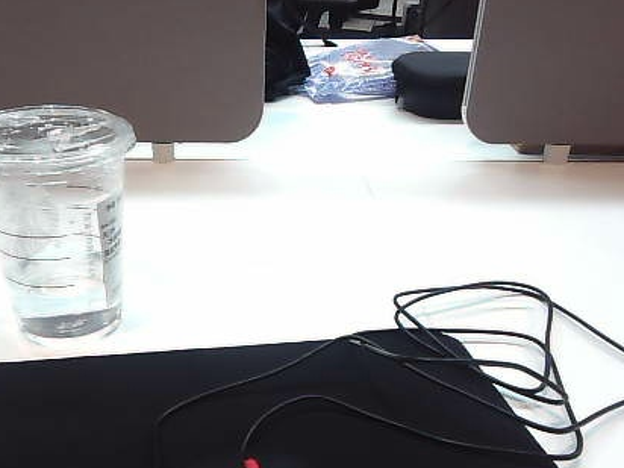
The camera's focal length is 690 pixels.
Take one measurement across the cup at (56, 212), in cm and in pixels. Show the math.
Physical size ≈ 13.4 cm
Endpoints: (36, 107), (81, 336)
Size in pixels = √((81 - 36)² + (336 - 107)²) = 233 px
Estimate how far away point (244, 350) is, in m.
0.402
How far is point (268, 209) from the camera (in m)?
0.602
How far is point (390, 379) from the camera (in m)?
0.378
